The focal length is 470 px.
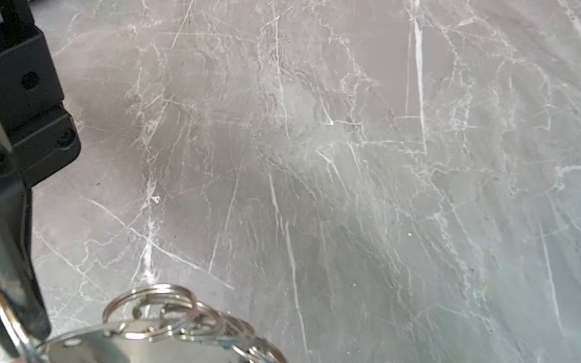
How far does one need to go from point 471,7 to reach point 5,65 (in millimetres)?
423

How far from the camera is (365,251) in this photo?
347 mm

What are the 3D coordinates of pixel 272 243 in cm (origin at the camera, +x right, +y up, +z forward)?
(-1.7, -4.1, 34.7)

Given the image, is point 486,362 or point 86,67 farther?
point 86,67

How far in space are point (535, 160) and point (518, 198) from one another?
3.4 centimetres

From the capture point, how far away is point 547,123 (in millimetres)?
401

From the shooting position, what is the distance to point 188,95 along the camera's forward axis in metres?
0.412

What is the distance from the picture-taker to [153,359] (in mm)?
104

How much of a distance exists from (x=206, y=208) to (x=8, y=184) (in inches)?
9.03

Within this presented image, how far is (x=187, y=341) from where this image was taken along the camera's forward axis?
10.7 cm

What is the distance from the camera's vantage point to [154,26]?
0.454m

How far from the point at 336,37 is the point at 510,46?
135 millimetres

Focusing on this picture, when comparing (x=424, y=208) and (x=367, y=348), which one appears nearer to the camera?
(x=367, y=348)

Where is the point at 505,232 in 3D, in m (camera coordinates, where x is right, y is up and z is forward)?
(0.133, -0.030, 0.358)

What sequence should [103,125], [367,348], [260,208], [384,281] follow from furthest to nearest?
[103,125], [260,208], [384,281], [367,348]

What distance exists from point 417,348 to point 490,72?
0.722 ft

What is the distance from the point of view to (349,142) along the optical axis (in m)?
0.390

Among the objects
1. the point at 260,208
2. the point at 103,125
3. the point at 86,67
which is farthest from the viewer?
the point at 86,67

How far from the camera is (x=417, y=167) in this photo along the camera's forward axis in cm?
38.1

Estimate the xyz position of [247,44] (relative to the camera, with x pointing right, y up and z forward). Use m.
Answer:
(-0.043, 0.121, 0.440)

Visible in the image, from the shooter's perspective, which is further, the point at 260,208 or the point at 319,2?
the point at 319,2

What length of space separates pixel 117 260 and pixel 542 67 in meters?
0.360

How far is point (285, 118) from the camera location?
15.76 inches
